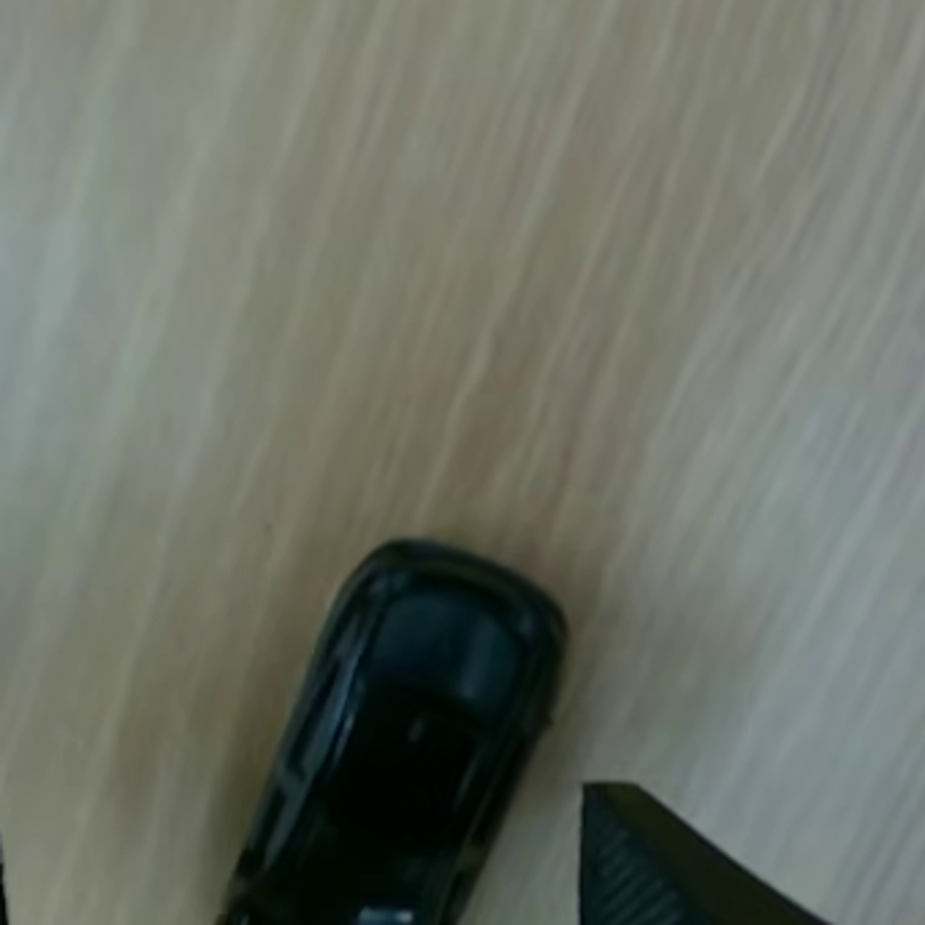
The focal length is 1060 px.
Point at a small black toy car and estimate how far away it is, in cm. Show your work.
Pixel: (421, 712)
Edge pixels: (277, 761), (488, 845)
Apparent size = √((488 - 277)² + (845 - 761)²) = 227 px
True size ≈ 2.7 cm
Distance = focal length · true size / apparent size = 1060 · 2.7 / 227 = 12.6 cm
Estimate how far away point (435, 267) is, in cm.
12.6
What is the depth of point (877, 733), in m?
0.133
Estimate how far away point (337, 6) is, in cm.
12.1
